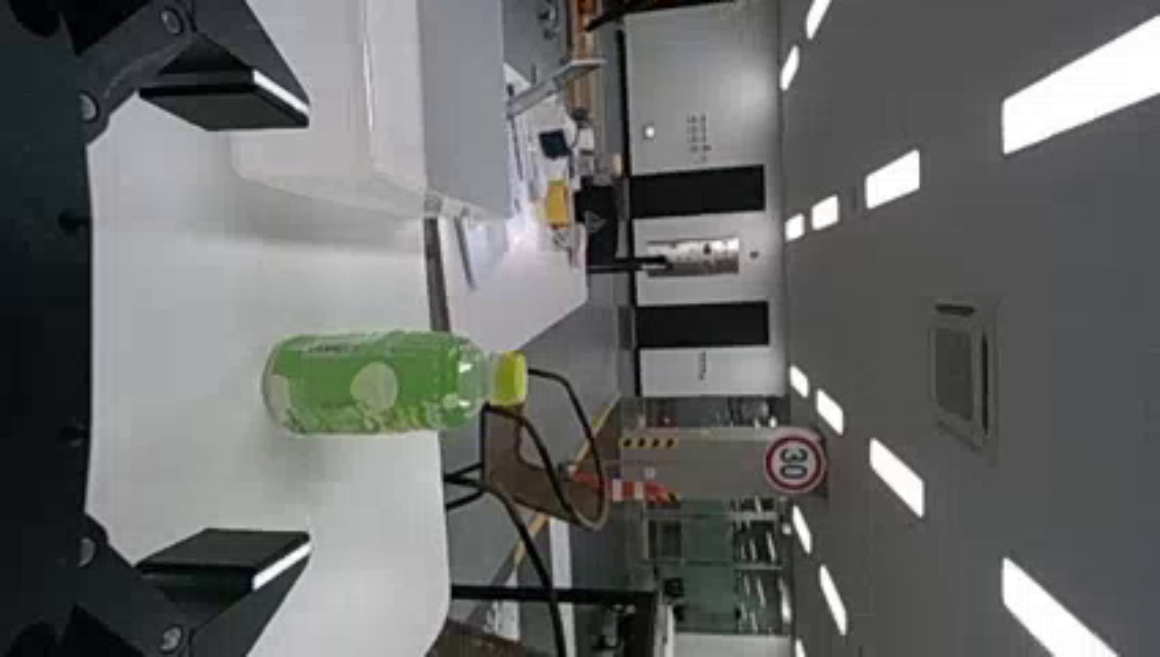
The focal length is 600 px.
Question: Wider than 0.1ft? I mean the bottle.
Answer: yes

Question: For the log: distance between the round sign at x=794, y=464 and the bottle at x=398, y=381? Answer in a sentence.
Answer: That's roughly 15.2ft.

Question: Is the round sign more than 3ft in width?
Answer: no

